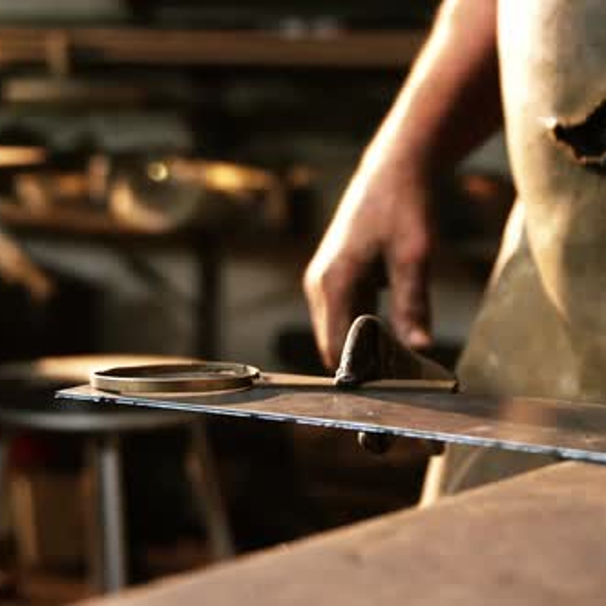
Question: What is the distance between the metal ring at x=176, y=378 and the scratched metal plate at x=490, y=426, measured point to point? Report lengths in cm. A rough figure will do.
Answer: ~25 cm

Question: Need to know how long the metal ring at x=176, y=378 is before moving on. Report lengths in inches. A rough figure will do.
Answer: ~5 in

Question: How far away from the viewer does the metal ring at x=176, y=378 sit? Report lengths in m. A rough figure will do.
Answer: ~1.57 m

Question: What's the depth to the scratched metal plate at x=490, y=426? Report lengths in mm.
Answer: ~1469 mm

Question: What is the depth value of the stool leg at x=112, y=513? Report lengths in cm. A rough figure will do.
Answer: ~317 cm

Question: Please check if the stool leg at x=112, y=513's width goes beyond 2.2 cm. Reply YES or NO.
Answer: YES

